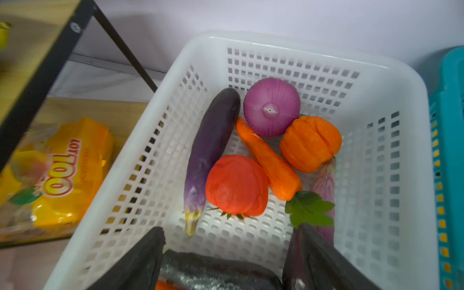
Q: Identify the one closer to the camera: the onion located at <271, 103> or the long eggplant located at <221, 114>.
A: The onion
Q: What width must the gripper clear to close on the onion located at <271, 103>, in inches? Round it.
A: 3 in
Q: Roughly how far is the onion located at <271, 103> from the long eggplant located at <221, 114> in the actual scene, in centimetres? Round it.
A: 7 cm
